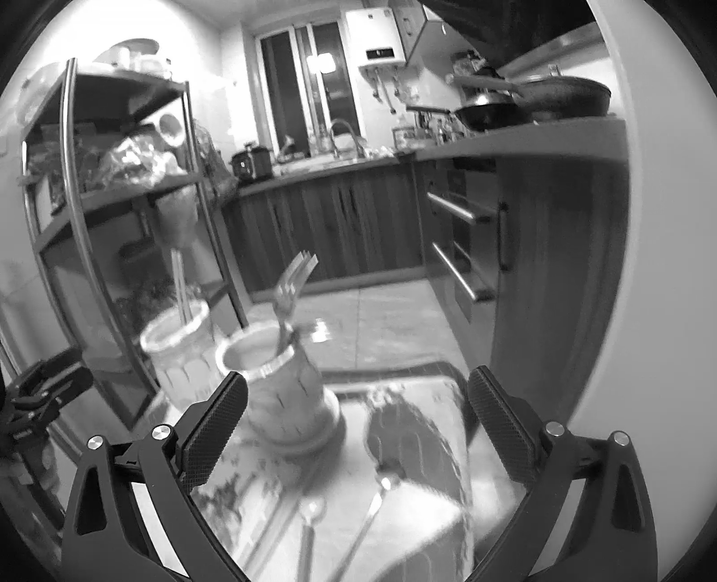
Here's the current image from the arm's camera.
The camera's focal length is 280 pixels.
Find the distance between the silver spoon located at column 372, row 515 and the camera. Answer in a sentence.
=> The distance between the lens and the silver spoon located at column 372, row 515 is 17.6cm.
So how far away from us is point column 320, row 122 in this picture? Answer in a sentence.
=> The z-distance from the camera to point column 320, row 122 is 188.2cm.
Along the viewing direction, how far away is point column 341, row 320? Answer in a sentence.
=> By my estimate, point column 341, row 320 is 147.4cm from the camera.
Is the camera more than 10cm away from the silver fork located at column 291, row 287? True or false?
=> True
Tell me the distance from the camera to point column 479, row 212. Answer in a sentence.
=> Point column 479, row 212 is at a depth of 60.7cm.
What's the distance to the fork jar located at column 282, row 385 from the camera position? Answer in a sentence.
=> The fork jar located at column 282, row 385 sits 20.8cm from the camera.
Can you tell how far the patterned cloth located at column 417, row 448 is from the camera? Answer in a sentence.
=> Along the camera's viewing axis, the patterned cloth located at column 417, row 448 is 23.1cm out.
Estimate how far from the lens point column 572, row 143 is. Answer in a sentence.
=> Along the camera's viewing axis, point column 572, row 143 is 19.9cm out.
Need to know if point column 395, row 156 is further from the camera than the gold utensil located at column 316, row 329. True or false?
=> True
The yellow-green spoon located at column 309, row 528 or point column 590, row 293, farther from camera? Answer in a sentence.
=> Measured from the camera, the farther of the yellow-green spoon located at column 309, row 528 and point column 590, row 293 is point column 590, row 293.
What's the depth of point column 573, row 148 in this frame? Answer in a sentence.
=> The camera depth at point column 573, row 148 is 20.2cm.
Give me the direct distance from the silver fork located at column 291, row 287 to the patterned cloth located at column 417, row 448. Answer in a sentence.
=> The real-world distance between the silver fork located at column 291, row 287 and the patterned cloth located at column 417, row 448 is approximately 18.9cm.
